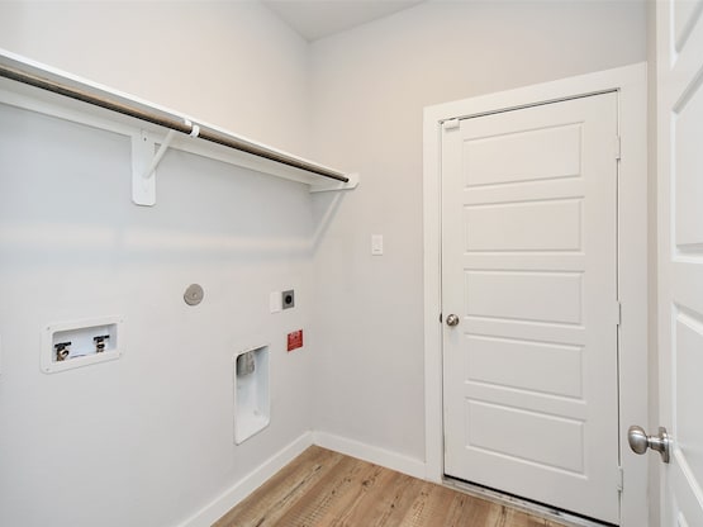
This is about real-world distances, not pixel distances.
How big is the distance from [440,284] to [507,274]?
361 mm

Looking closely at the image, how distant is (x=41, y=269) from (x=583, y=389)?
225 cm

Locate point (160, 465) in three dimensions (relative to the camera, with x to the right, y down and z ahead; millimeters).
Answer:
(-808, 858, 1482)

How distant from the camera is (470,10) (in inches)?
72.3

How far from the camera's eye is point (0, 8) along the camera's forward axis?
1.06 meters

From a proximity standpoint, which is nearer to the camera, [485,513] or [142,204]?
[142,204]

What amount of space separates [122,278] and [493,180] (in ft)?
5.79

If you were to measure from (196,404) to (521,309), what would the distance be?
1658mm

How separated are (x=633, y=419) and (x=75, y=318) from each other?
7.55 feet

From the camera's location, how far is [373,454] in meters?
2.16

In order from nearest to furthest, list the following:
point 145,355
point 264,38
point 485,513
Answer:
point 145,355, point 485,513, point 264,38

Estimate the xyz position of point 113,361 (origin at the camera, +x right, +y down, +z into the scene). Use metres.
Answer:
(-0.90, 0.37, 1.33)

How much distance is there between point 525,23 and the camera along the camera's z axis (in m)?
1.70

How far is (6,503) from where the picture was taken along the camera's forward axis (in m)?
1.08

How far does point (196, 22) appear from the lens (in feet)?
5.36

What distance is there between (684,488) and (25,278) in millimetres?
1756

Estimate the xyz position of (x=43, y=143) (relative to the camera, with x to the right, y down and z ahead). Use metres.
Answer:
(-0.99, -0.39, 1.14)

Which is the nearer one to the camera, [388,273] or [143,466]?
[143,466]

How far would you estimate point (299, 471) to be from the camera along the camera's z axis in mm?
2072

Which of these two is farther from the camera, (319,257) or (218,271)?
(319,257)

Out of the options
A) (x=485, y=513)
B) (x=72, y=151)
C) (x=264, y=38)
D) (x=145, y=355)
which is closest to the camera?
(x=72, y=151)

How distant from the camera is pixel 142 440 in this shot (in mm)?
1417

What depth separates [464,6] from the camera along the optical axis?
1856mm
